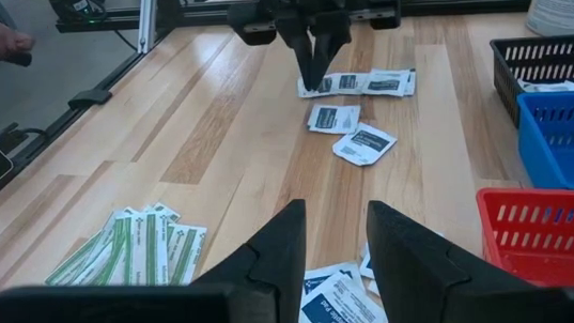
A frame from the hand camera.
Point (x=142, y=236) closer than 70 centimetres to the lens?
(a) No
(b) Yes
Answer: (b) Yes
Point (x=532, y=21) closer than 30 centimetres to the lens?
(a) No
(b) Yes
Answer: (a) No
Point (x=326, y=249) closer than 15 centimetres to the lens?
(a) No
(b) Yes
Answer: (a) No
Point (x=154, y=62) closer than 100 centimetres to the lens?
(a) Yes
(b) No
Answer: (a) Yes
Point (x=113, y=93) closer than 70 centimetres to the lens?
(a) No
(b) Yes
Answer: (b) Yes
